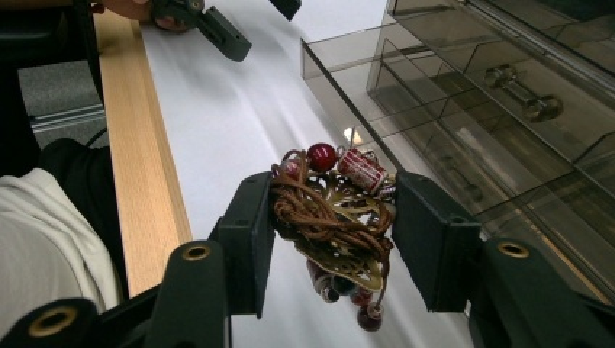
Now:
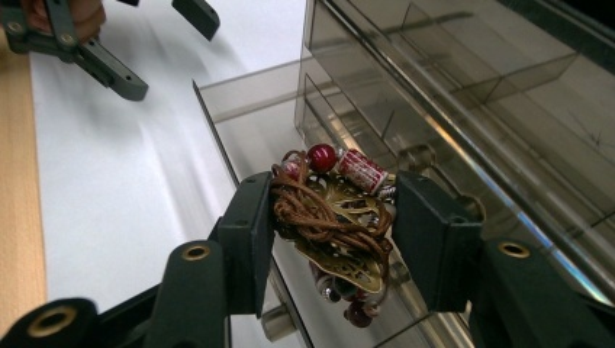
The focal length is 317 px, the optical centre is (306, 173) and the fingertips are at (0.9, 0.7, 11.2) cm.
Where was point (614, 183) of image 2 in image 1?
out of view
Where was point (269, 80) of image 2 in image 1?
[355, 42]
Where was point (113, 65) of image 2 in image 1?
[227, 26]
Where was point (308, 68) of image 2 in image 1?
[389, 34]
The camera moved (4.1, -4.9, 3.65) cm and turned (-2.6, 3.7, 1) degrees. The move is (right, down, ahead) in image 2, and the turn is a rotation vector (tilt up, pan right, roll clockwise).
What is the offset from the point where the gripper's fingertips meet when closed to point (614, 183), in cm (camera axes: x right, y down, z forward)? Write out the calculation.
In image 1: out of view, so can't triangulate
Depth by eye ~ 15.3 cm
Right of the camera = (x - centre x) * depth / focal length = (614 - 306) * 15.3 / 317 = 14.9 cm
Down from the camera = (y - centre y) * depth / focal length = (183 - 173) * 15.3 / 317 = 0.5 cm
From the fingertips = (right, down, depth) - fingertips = (14.9, 0.5, 15.3) - (0.9, 0.7, 11.2) = (14.0, -0.2, 4.1) cm
Would the fingertips close on that exact spot? no
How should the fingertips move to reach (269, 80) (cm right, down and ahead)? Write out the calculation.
In image 1: (355, 42)
Lens distortion: small
With the camera's turn undone = (355, 42) rotated by (2.6, -3.7, -1) degrees = (333, 25)
Shift in x = 333 - 269 = 64 px
Pixels from centre = 333 - 306 = 27 px
Depth = (focal length * move right - pixels from centre * move ahead) / shift = (317 * 4.1 - 27 * 3.65) / 64 = (1299.7 - 98.55) / 64 = 1201.15 / 64 = 18.8 cm
Right of the camera = (x - centre x) * depth / focal length = (269 - 306) * 18.8 / 317 = -2.2 cm
Down from the camera = (y - centre y) * depth / focal length = (80 - 173) * 18.8 / 317 = -5.5 cm
From the fingertips = (right, down, depth) - fingertips = (-2.2, -5.5, 18.8) - (0.9, 0.7, 11.2) = (-3.1, -6.2, 7.6) cm
Would the fingertips close on that exact spot? no
